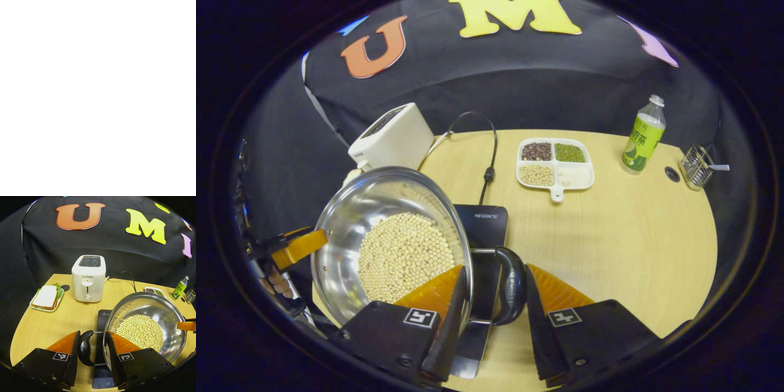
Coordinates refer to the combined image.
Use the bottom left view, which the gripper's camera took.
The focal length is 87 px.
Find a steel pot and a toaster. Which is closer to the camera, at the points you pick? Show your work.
Steel pot: at (162, 310), depth ≈ 21.6 cm
Toaster: at (88, 278), depth ≈ 26.0 cm
Comparison: 21.6 < 26.0
Closer: steel pot
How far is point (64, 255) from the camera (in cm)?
47.5
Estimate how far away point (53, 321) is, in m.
0.263
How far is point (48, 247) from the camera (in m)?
0.418
